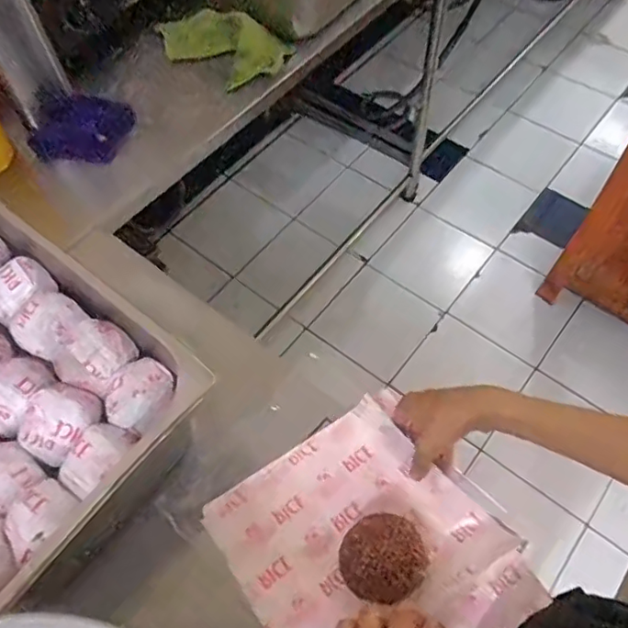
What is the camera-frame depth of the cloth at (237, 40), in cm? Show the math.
Edges: (155, 28), (294, 51)
Physical span across the line of sight ≈ 25.1 cm
Apparent span = √((294 - 155)² + (51 - 28)²) = 141 px
Focal length ≈ 560 px
Distance = focal length · physical span / apparent span = 560 · 25.1 / 141 = 99.7 cm
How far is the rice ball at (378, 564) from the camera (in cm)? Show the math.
Edges: (385, 512), (386, 604)
Physical span across the line of sight ≈ 9.1 cm
Apparent span = √((386 - 385)² + (604 - 512)²) = 92 px
Distance = focal length · physical span / apparent span = 560 · 9.1 / 92 = 55.4 cm
